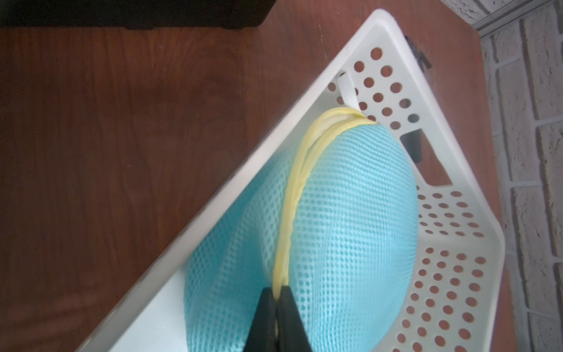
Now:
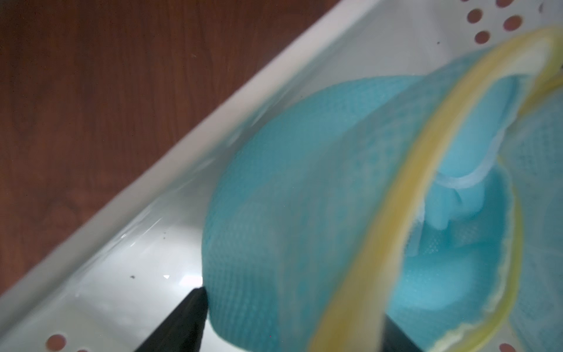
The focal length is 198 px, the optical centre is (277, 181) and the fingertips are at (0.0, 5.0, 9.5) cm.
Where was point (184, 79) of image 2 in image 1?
[120, 188]
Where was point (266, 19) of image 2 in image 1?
[197, 127]
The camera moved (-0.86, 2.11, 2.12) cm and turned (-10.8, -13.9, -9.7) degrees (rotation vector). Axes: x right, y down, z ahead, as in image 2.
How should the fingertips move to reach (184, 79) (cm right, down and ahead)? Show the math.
Match in image 1: (120, 188)
Lens distortion: small, but non-square pixels can throw off triangulation
Depth by eye ≈ 12.1 cm
Right of the camera ≈ -5.7 cm
Down from the camera ≈ -5.9 cm
From the fingertips = (right, down, depth) − fingertips = (-5.7, -5.9, 12.1) − (0.0, 5.0, 9.5) = (-5.7, -10.9, 2.6) cm
Would closing now pinch that exact spot? no
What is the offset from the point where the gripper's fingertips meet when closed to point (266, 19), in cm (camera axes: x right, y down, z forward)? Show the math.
Match in image 1: (197, 127)
Lens distortion: small, but non-square pixels can throw off triangulation
Depth by eye ≈ 12.7 cm
Right of the camera ≈ -0.7 cm
Down from the camera ≈ -9.7 cm
From the fingertips = (right, down, depth) − fingertips = (-0.7, -9.7, 12.7) − (0.0, 5.0, 9.5) = (-0.7, -14.7, 3.2) cm
Would closing now pinch that exact spot? no
